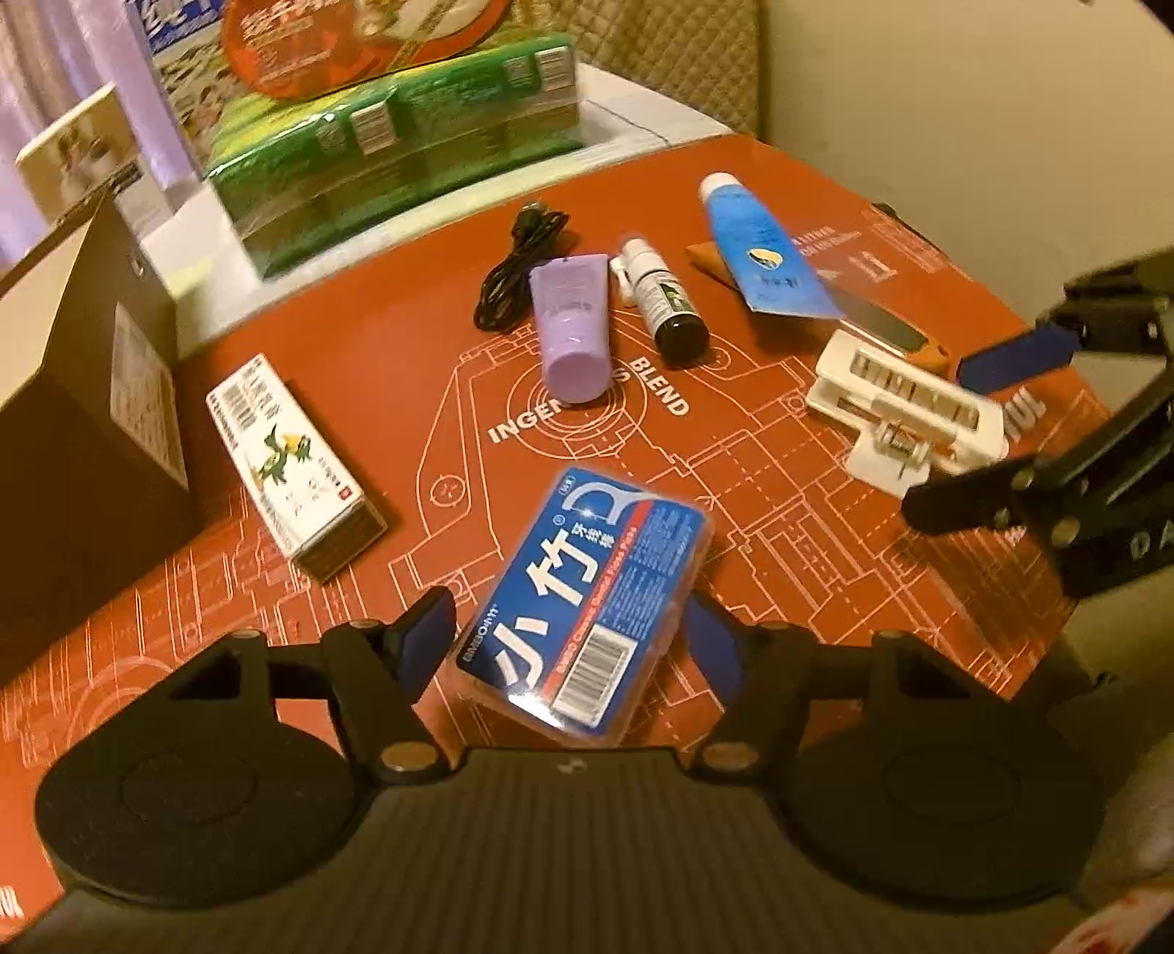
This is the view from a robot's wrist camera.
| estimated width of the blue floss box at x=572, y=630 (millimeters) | 49 |
